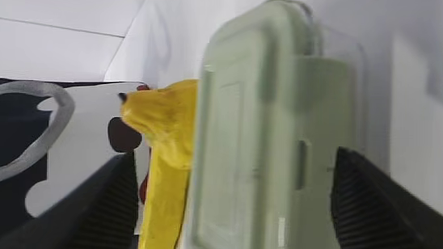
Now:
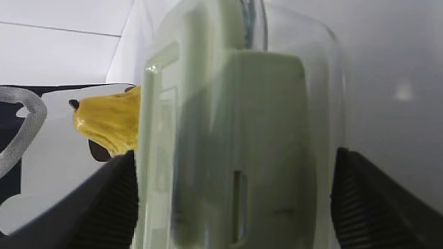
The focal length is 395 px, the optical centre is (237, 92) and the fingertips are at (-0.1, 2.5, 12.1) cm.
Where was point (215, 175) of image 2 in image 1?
[285, 143]
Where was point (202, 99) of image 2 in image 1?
[270, 91]
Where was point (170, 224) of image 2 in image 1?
[237, 182]
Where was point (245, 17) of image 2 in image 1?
[307, 32]
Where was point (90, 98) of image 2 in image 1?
[135, 92]
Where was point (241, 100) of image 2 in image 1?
[305, 92]
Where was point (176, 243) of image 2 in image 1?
[251, 192]
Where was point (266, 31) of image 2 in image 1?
[322, 42]
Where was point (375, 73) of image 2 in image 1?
[393, 77]
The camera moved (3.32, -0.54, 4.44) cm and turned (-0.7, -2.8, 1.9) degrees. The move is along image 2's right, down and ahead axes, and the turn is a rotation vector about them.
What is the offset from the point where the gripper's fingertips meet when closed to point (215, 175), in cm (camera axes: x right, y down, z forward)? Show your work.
Same point in image 1: (285, 143)
Lens distortion: small
Corrected for the turn = (285, 143) rotated by (0.7, 2.8, -1.9) degrees = (306, 137)
Parallax in x = 306 - 215 = 91 px
Pixels from centre = 306 - 237 = 69 px
Depth = (focal length * move right - pixels from centre * move ahead) / parallax = (395 * 3.32 - 69 * 4.44) / 91 = (1311.4 - 306.36) / 91 = 1005.04 / 91 = 11.0 cm
Right of the camera = (x - centre x) * depth / focal length = (215 - 237) * 11.0 / 395 = -0.6 cm
Down from the camera = (y - centre y) * depth / focal length = (175 - 92) * 11.0 / 395 = 2.3 cm
From the fingertips = (right, down, depth) - fingertips = (-0.6, 2.3, 11.0) - (-0.1, 2.5, 12.1) = (-0.5, -0.2, -1.1) cm
If I closed now, would that point be between the fingertips? yes
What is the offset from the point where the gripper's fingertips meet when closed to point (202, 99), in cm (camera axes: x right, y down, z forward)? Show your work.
Same point in image 1: (270, 91)
Lens distortion: small
Corrected for the turn = (270, 91) rotated by (0.7, 2.8, -1.9) degrees = (289, 85)
Parallax in x = 289 - 202 = 87 px
Pixels from centre = 289 - 237 = 52 px
Depth = (focal length * move right - pixels from centre * move ahead) / parallax = (395 * 3.32 - 52 * 4.44) / 87 = (1311.4 - 230.88) / 87 = 1080.52 / 87 = 12.4 cm
Right of the camera = (x - centre x) * depth / focal length = (202 - 237) * 12.4 / 395 = -1.1 cm
Down from the camera = (y - centre y) * depth / focal length = (99 - 92) * 12.4 / 395 = 0.2 cm
From the fingertips = (right, down, depth) - fingertips = (-1.1, 0.2, 12.4) - (-0.1, 2.5, 12.1) = (-1.0, -2.3, 0.3) cm
If I closed now, would that point be between the fingertips? no
